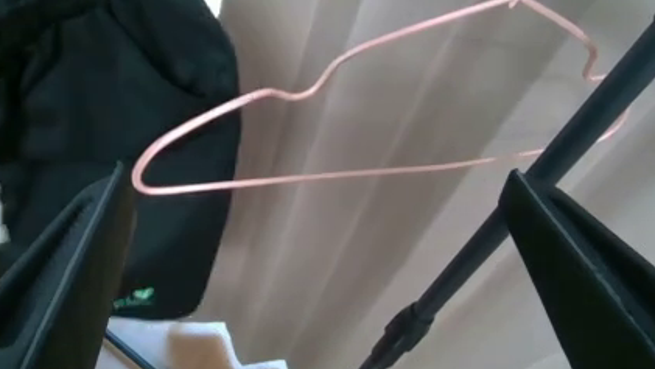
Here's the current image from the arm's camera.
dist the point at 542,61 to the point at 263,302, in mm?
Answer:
687 mm
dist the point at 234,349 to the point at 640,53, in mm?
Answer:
1106 mm
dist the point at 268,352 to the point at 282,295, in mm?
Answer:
263 mm
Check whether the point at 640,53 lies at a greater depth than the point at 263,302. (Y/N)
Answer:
N
